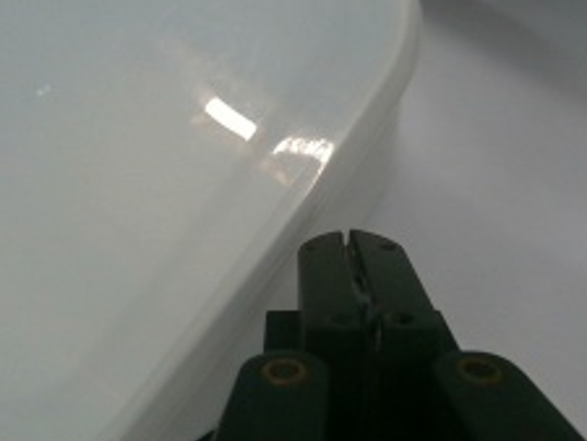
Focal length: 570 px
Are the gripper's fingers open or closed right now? Closed, or very nearly so.
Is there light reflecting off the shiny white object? Yes, bright glints are visible.
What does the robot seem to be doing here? Hovering near a glossy white object; the exact task isn't clear.
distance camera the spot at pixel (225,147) Approximately 17.1 centimetres
